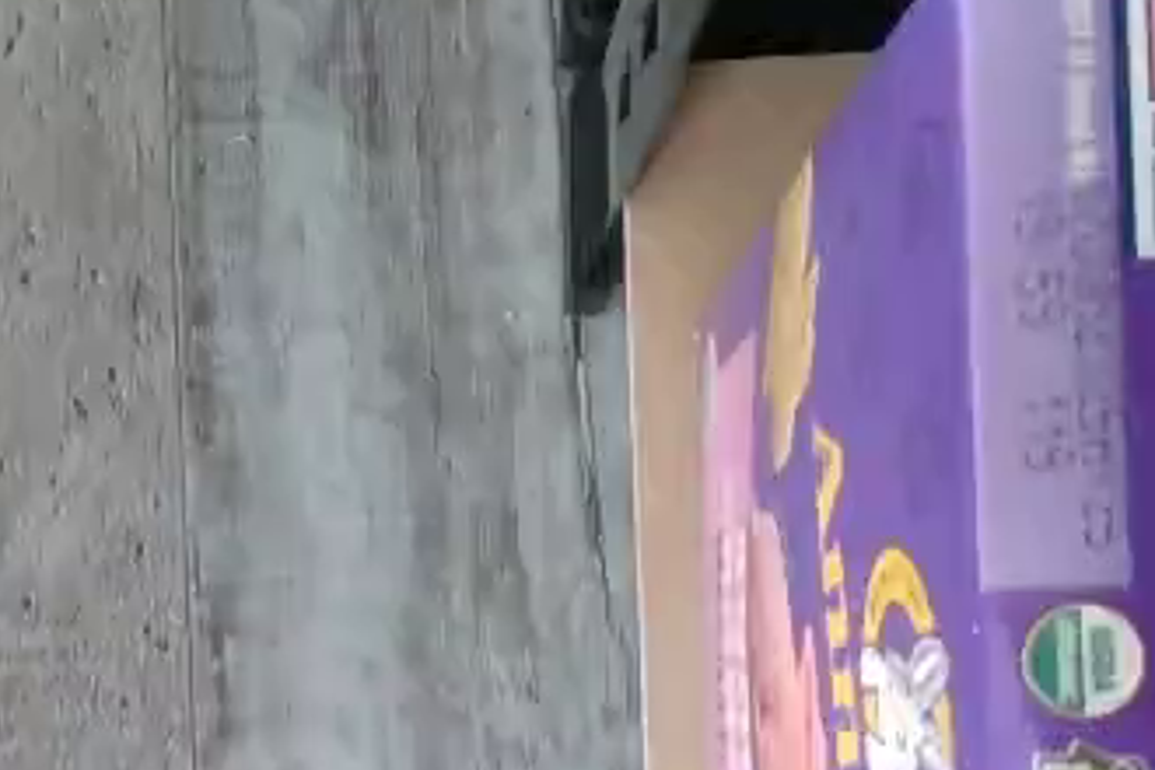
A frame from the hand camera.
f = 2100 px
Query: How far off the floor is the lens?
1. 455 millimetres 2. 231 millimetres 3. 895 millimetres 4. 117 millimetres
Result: 1. 455 millimetres
